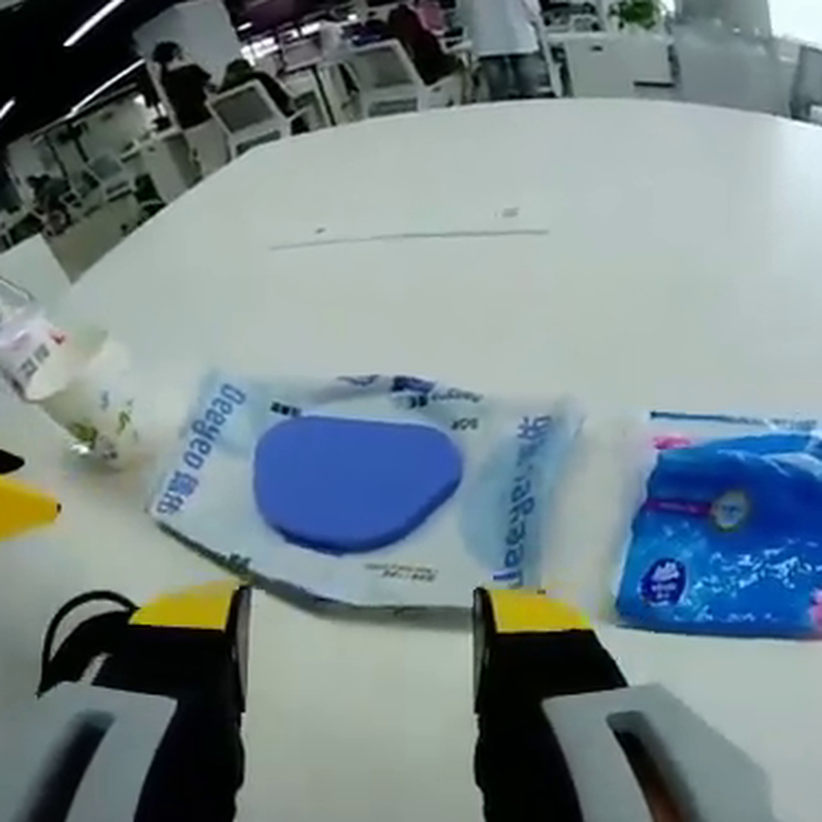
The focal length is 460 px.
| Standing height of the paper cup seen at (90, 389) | 8.1 centimeters. |
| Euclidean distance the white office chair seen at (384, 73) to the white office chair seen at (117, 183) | 319.5 centimeters. |
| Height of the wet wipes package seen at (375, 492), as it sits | 2.5 centimeters. |
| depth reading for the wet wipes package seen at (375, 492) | 20.7 centimeters. |
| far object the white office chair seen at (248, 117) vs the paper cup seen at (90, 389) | The white office chair. |
